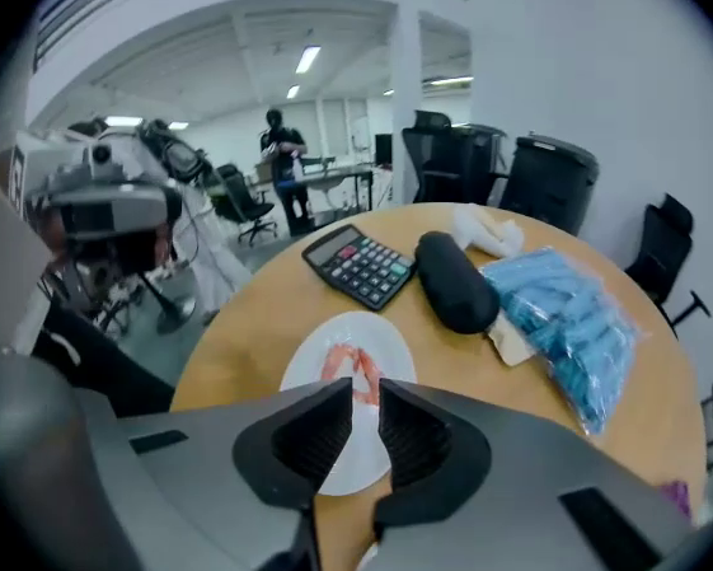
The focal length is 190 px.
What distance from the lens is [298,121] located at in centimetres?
342.6

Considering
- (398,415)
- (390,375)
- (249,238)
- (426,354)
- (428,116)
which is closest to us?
(398,415)

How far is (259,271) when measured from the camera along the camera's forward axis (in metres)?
0.328

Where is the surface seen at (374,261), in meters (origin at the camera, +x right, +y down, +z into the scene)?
(0.026, -0.036, 0.283)

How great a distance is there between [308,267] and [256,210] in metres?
2.331

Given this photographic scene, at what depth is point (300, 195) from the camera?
1.840 m

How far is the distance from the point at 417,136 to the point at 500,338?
141.4 centimetres

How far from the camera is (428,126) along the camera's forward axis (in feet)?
3.392

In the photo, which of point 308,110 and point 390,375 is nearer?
point 390,375

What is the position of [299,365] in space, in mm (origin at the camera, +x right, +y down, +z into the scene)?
(-58, 80, 182)

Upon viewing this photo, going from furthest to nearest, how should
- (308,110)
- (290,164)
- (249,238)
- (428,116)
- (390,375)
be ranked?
(308,110), (249,238), (290,164), (428,116), (390,375)

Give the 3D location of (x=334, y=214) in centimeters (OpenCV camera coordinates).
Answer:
(-25.3, -81.5, 211.7)

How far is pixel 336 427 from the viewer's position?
0.297ft

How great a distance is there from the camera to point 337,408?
0.299ft

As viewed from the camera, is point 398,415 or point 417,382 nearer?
point 398,415

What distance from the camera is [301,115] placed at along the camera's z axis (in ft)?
11.012

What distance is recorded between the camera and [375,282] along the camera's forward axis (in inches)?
10.01

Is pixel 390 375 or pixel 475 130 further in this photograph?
pixel 475 130

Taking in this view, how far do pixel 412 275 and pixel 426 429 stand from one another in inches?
9.15

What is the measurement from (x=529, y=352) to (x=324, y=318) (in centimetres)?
25.0

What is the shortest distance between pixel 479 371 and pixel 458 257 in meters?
0.132

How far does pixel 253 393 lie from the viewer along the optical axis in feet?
0.573

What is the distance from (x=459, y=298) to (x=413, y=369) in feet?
0.274
